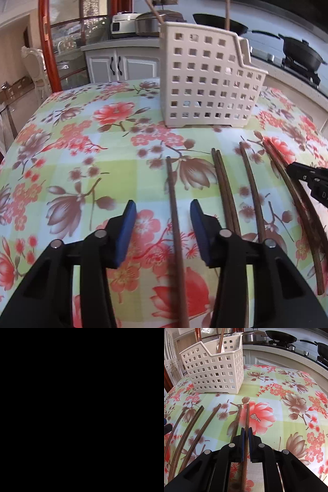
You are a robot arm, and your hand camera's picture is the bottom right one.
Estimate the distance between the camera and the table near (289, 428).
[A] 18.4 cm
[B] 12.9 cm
B
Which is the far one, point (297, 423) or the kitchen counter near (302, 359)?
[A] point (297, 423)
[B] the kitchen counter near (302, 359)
B
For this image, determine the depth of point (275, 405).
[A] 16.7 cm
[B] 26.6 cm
A
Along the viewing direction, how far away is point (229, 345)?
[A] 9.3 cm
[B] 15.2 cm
B
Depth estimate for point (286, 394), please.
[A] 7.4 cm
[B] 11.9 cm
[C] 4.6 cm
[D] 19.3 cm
D
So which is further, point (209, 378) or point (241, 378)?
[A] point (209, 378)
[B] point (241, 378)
B
